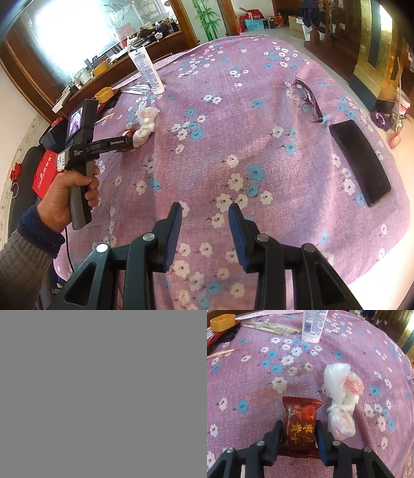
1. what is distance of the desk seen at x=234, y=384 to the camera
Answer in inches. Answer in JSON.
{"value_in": 5.4}
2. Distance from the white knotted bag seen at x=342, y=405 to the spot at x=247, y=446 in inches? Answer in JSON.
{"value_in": 5.0}
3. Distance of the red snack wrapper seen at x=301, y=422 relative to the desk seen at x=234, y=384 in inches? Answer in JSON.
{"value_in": 5.0}
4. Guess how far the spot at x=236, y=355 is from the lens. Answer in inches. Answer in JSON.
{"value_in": 6.7}
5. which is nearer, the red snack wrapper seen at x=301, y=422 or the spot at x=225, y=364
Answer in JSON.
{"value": "red snack wrapper seen at x=301, y=422"}
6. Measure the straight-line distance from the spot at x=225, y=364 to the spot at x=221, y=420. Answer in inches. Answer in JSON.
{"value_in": 4.7}
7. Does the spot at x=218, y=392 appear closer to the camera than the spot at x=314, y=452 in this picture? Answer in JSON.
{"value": false}
